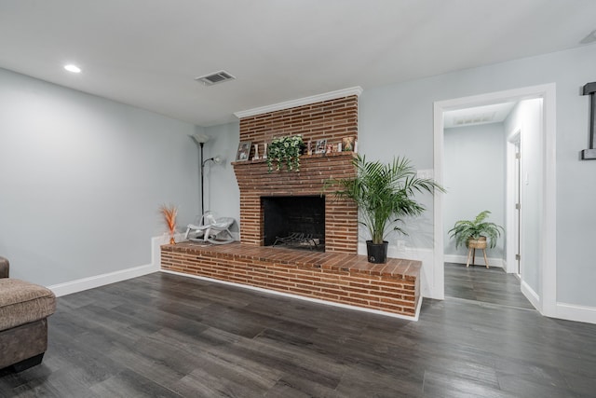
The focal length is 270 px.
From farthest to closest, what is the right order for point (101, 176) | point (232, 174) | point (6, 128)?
point (232, 174) → point (101, 176) → point (6, 128)

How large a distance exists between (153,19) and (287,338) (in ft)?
8.89

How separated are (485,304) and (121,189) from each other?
15.7ft

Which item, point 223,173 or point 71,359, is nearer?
point 71,359

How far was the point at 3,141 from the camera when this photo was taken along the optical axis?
2.85 m

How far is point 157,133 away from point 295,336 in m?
3.78

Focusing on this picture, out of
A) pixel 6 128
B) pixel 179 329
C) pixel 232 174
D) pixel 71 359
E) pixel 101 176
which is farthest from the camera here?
pixel 232 174

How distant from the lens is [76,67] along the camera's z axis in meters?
2.83

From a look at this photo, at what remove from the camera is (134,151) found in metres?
4.07

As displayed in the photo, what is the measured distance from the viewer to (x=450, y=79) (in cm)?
305

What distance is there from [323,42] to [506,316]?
3.09m

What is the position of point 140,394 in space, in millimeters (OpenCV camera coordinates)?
(-917, 1136, 1594)

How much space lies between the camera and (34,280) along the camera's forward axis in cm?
304

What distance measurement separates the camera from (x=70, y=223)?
335 cm

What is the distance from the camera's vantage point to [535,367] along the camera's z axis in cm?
184

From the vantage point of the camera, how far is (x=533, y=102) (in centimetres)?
309

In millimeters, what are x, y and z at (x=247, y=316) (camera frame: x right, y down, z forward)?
(-493, 1140, 2666)

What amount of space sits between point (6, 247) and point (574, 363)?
505 cm

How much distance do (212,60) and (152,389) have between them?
2.75 metres

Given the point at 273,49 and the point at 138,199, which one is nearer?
the point at 273,49

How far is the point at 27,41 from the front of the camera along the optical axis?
7.75 ft

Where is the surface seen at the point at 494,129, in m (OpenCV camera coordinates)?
(3.35, -1.19, 4.69)

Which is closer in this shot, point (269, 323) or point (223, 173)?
point (269, 323)
